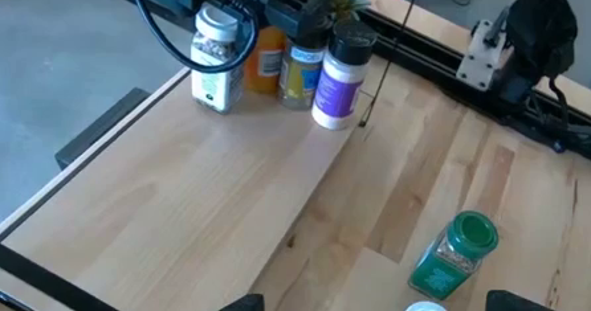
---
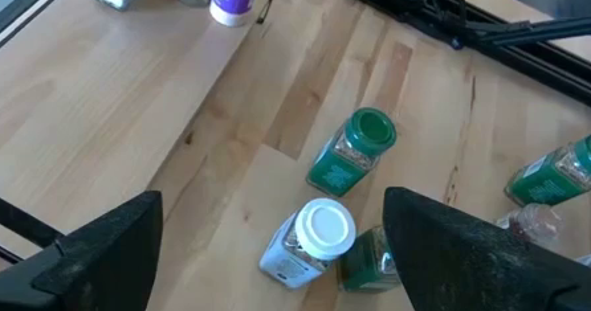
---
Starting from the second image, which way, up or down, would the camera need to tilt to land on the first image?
Up
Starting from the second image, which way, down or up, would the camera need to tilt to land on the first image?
Up
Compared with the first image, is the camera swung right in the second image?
Yes
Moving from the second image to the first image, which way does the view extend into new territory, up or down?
Up
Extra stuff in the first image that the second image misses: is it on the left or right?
Left
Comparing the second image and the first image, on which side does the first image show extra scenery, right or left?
Left
